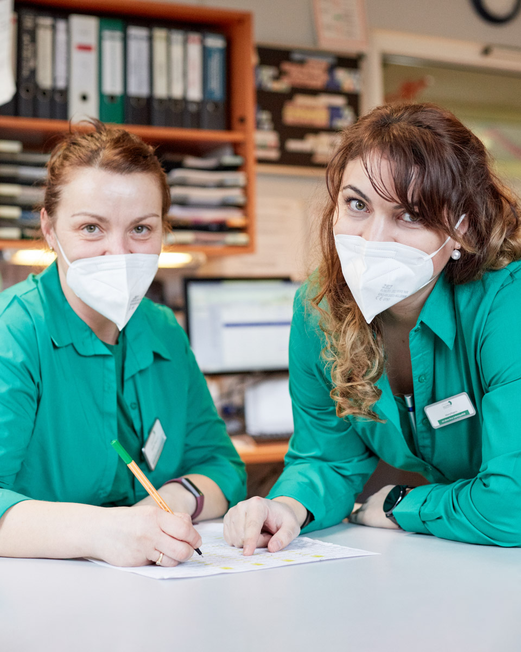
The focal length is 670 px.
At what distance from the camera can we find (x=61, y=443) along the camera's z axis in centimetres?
115

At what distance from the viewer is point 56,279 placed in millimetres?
1240

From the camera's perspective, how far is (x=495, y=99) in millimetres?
3188

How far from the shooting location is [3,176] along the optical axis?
2.13 metres

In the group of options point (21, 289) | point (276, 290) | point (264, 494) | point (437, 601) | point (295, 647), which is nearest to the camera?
point (295, 647)

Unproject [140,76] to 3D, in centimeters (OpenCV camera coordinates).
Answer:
(-40, -84, 226)

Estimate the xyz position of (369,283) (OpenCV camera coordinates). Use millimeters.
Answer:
(173, -67, 1070)

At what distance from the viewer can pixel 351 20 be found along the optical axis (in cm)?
284

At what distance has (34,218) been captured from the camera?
2154mm

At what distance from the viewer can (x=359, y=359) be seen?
1141 millimetres

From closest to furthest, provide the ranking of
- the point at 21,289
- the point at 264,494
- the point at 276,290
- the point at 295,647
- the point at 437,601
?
the point at 295,647 < the point at 437,601 < the point at 21,289 < the point at 264,494 < the point at 276,290

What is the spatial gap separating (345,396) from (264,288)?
1448 mm

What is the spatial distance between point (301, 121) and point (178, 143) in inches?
25.9

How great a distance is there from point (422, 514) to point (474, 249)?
43 centimetres

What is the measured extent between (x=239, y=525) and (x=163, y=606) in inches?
10.8

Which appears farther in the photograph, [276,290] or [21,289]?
[276,290]

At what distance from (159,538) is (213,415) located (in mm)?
530

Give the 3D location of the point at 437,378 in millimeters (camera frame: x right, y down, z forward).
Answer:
(299, 89, 1136)

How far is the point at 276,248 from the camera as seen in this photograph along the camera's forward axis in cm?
279

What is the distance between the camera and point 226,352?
248 cm

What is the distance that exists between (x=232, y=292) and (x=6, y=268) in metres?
0.82

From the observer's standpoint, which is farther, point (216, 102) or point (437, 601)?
point (216, 102)

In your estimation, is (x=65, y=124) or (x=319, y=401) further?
(x=65, y=124)
